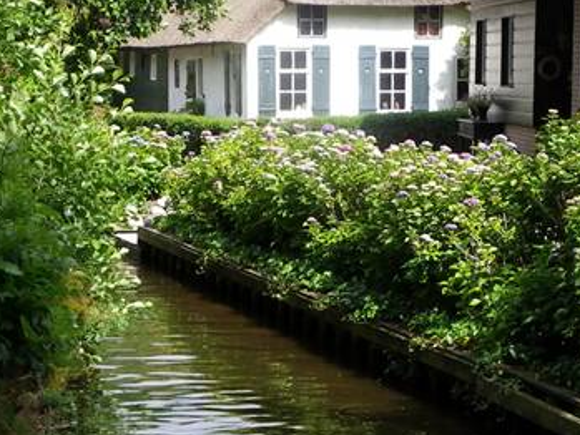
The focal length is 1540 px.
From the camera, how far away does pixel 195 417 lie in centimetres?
1319

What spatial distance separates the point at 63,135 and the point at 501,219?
13.6 ft

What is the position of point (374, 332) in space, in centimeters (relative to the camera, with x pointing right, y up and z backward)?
(81, -111, -1479)

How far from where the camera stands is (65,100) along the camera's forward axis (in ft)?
39.7

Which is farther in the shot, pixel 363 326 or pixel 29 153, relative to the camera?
pixel 363 326

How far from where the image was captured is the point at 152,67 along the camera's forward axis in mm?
56889

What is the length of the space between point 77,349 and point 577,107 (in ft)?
49.7

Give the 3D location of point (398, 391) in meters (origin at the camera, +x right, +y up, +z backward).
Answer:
(1.00, -1.61, -14.35)

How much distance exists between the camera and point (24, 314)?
29.4ft

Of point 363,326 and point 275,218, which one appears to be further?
point 275,218

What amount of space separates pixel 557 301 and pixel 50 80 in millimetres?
4313

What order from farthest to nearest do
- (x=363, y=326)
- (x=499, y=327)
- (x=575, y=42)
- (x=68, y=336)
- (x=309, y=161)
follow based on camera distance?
(x=575, y=42), (x=309, y=161), (x=363, y=326), (x=499, y=327), (x=68, y=336)

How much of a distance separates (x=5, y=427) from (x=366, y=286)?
6.88 meters

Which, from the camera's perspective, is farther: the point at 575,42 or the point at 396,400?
the point at 575,42

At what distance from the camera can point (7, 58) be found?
495 inches

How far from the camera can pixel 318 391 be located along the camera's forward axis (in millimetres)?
14396

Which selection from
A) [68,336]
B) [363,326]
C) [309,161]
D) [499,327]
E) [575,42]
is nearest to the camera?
[68,336]

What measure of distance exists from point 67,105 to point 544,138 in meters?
4.30

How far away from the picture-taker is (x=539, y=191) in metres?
13.1

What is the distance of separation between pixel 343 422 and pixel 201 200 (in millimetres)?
10119

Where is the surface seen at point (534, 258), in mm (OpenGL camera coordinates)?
(2050, -343, -12883)

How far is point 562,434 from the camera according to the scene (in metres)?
10.9

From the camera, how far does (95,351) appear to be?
12517 mm
